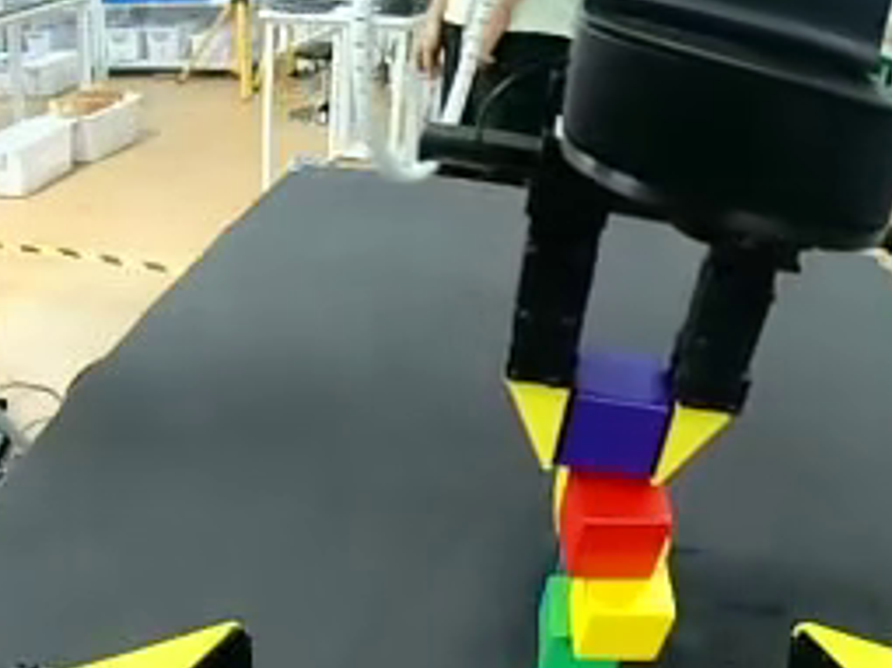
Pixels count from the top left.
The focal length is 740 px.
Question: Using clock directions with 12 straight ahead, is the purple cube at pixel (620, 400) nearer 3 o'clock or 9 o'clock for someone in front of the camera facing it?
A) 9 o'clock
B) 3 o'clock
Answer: A

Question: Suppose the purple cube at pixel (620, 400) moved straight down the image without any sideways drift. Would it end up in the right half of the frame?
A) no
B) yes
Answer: B

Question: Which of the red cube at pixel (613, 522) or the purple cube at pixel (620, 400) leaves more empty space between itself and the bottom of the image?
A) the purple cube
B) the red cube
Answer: A

